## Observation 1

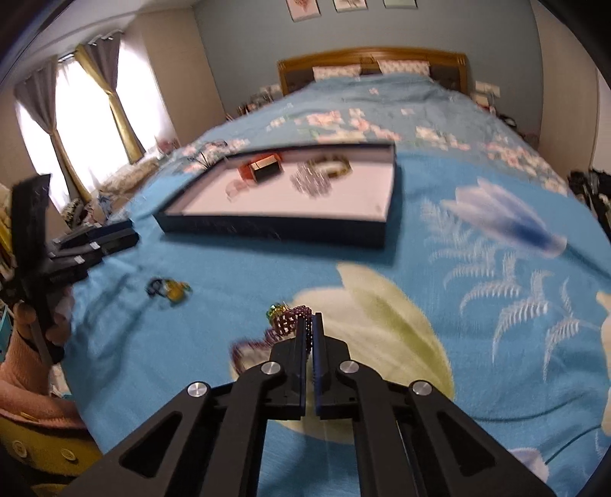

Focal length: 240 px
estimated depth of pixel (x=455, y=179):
23.7 centimeters
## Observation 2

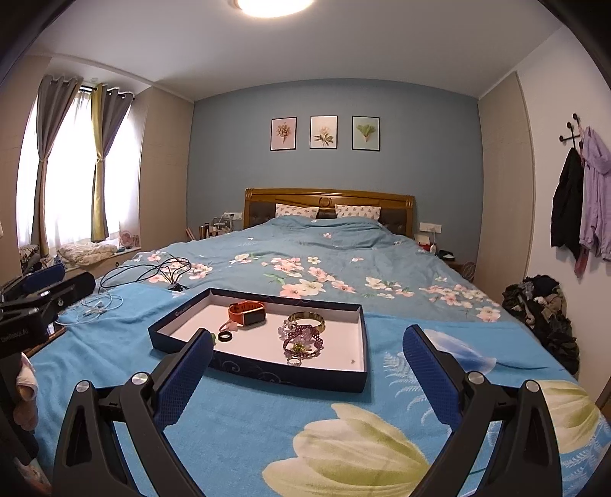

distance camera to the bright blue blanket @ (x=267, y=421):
19.2 centimeters
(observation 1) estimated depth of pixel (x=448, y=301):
14.1 centimeters
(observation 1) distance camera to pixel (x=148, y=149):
200.5 centimeters
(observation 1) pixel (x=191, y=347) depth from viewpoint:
15.7 centimeters
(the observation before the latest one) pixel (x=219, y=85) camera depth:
215.5 centimeters
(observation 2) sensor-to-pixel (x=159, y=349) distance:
27.5 centimeters
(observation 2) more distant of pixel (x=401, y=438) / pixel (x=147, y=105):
pixel (x=147, y=105)
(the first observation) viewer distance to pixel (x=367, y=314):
15.0 centimeters
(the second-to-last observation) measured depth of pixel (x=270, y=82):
197.8 centimeters
